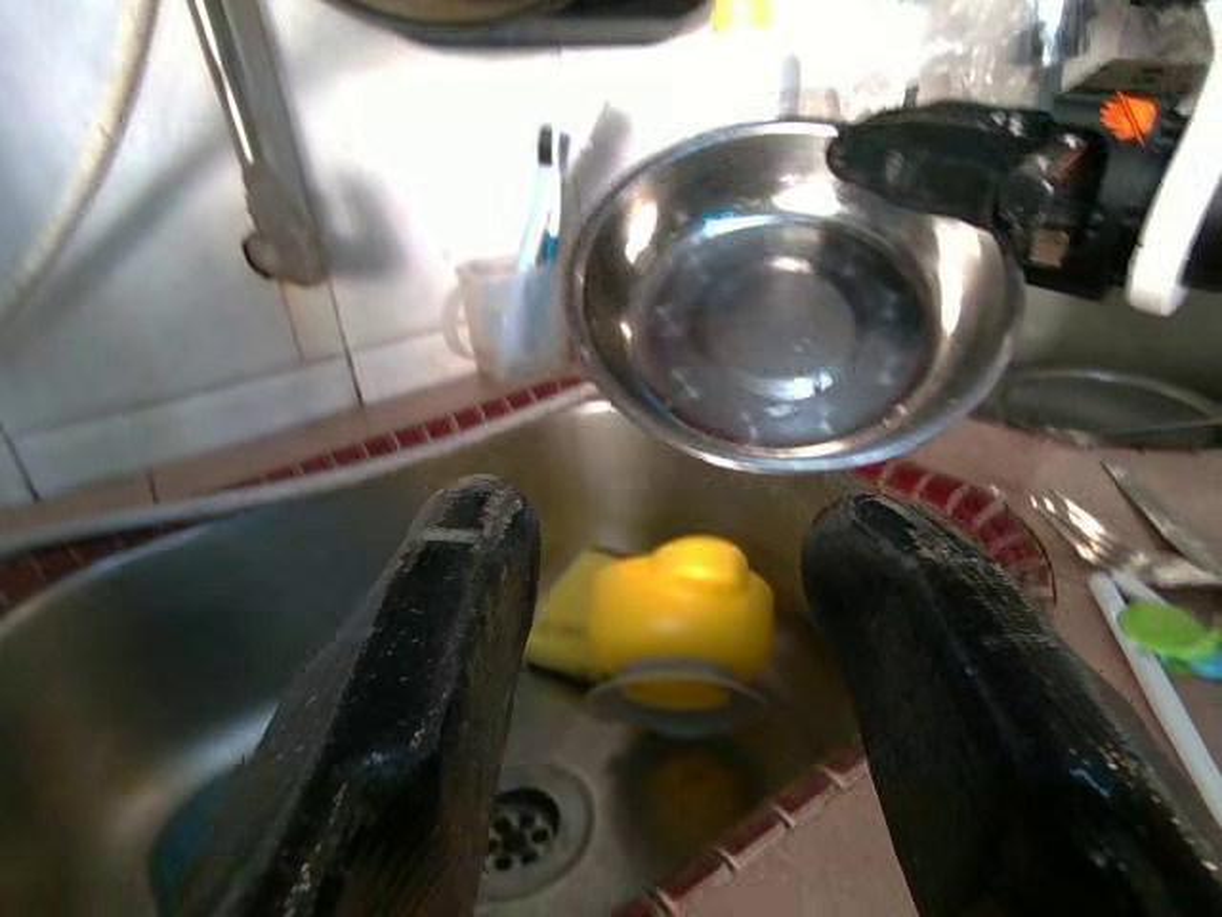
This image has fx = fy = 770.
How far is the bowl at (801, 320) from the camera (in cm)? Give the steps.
Physical size: about 14.4 cm
Endpoints: (613, 188), (949, 424)
Size in pixels = sqrt((949 - 613)^2 + (424 - 188)^2) = 411 px
Depth = focal length * physical size / size in pixels = 770 * 14.4 / 411 = 27.0 cm
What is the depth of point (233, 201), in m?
0.444
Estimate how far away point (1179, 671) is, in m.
0.239
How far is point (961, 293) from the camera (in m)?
0.260
